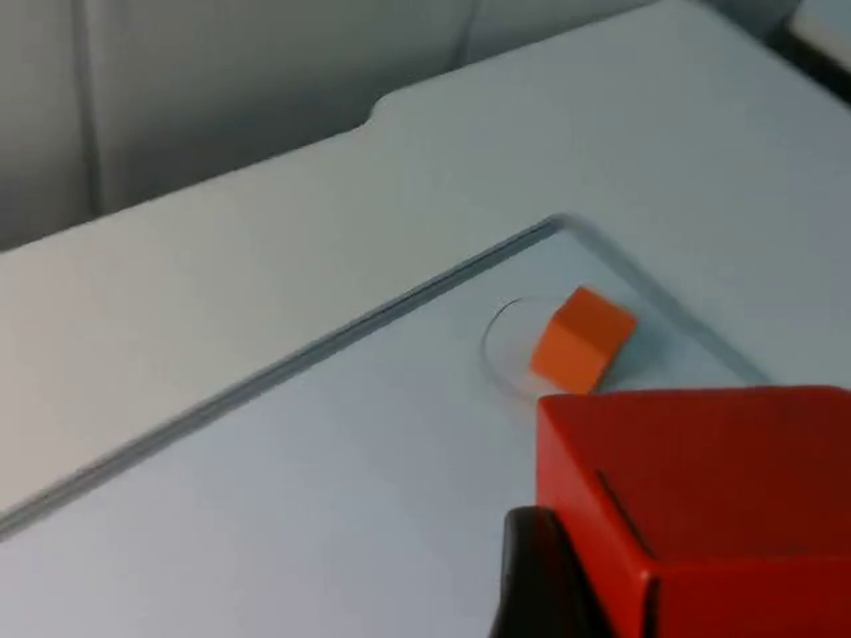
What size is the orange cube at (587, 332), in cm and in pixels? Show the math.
Actual span ≈ 7.2 cm
Endpoints: (553, 383), (608, 301)
Span in the image = sqrt((608 - 553)^2 + (383 - 301)^2) = 99 px
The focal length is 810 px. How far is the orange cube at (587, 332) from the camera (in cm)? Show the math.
Distance = focal length * actual span / span in the image = 810 * 7.2 / 99 = 58.9 cm
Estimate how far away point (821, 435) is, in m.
0.10
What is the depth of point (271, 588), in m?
0.47
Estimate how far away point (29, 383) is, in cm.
53.7
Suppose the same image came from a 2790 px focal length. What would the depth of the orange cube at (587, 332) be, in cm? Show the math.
Distance = focal length * actual span / span in the image = 2790 * 7.2 / 99 = 202.9 cm
